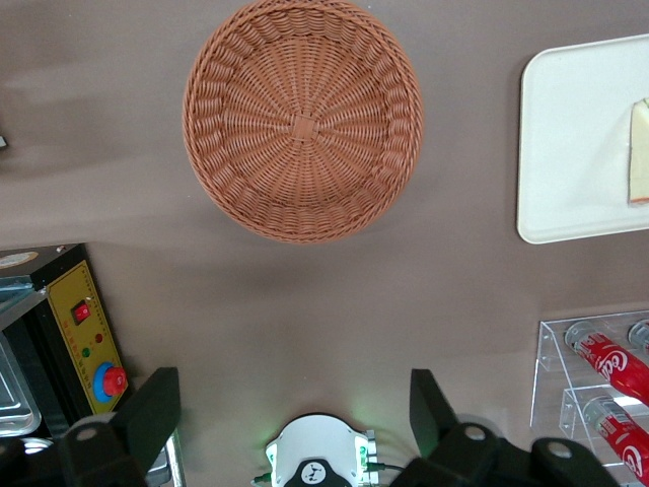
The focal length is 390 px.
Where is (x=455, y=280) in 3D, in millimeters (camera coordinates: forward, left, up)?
(617, -202, -50)

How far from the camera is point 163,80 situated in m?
0.504

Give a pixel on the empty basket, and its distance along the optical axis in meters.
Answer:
(303, 118), 0.514 meters

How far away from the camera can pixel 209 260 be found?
23.41 inches

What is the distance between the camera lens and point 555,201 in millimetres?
574

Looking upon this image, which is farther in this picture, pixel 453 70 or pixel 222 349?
pixel 222 349

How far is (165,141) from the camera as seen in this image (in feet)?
1.743

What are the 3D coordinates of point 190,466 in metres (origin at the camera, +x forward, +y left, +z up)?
(0.744, 0.261, -0.414)

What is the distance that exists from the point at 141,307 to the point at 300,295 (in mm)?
253

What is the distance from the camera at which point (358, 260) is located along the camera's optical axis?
0.600 meters

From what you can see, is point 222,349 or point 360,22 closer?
point 360,22

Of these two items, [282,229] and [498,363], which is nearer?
[282,229]

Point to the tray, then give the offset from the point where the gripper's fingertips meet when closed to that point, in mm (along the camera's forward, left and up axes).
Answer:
(568, 143), offset (380, -348, 199)

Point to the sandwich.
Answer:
[637,153]

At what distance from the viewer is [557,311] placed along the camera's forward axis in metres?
0.642

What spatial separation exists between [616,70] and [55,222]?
0.798m

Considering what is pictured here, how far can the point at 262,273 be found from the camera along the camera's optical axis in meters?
0.604

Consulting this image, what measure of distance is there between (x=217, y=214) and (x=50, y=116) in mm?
248

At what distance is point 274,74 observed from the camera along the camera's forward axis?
49.5 cm

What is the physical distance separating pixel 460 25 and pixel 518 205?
0.841 feet
